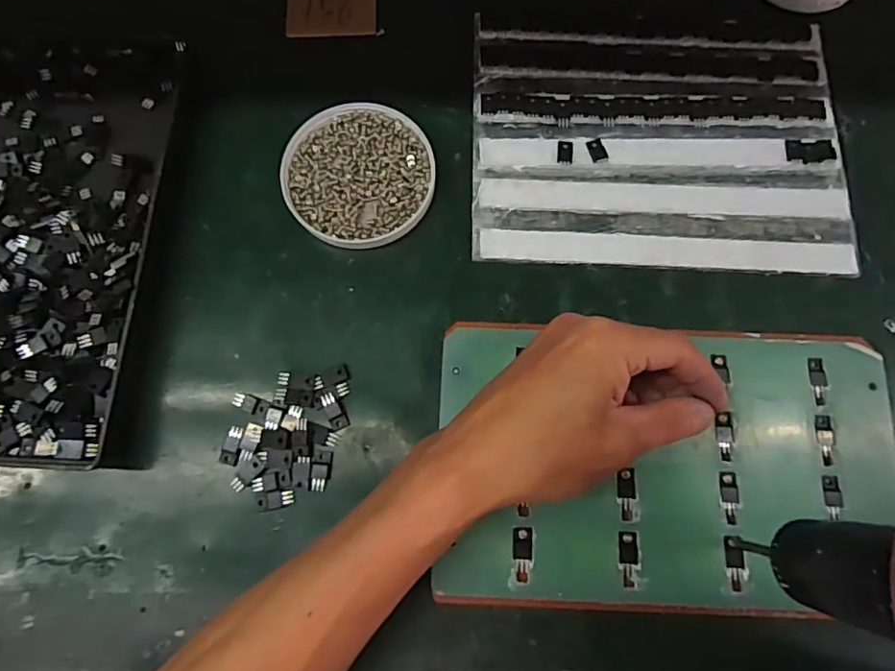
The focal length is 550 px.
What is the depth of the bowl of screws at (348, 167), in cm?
36.8
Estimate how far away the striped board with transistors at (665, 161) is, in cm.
37.5
